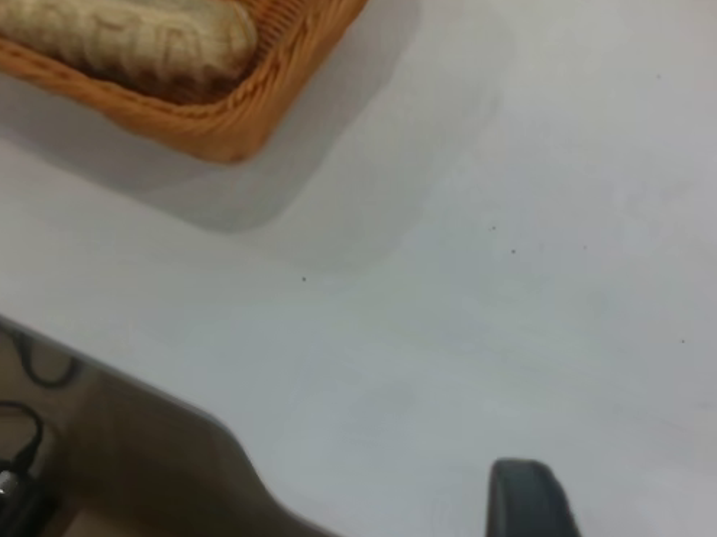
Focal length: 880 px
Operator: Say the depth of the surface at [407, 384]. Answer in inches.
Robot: 16.6 inches
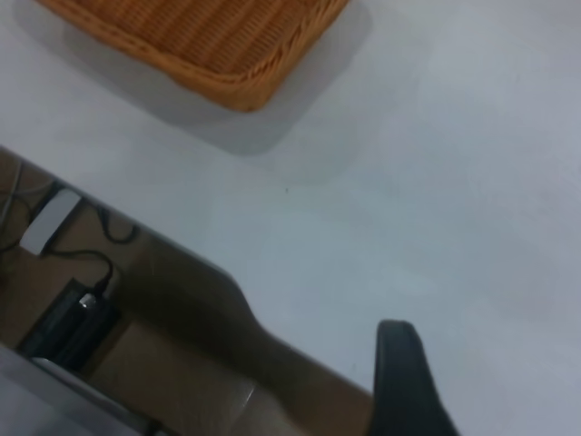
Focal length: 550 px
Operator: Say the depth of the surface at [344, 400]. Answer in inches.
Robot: 42.2 inches
